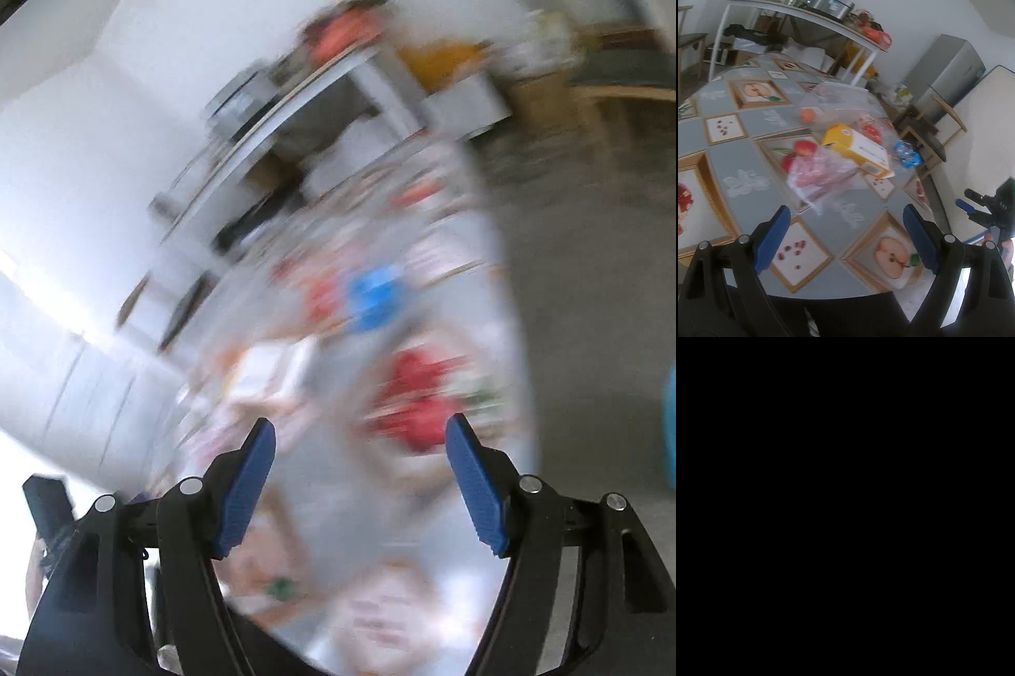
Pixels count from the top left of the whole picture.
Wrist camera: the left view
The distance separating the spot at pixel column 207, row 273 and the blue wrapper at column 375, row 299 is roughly 1.6 meters.
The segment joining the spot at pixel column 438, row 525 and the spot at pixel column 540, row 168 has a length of 1.3 meters.
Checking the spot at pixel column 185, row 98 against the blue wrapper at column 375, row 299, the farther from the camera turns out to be the spot at pixel column 185, row 98.
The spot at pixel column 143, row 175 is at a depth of 1.7 meters.
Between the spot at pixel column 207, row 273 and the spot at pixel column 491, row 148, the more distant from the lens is the spot at pixel column 207, row 273.
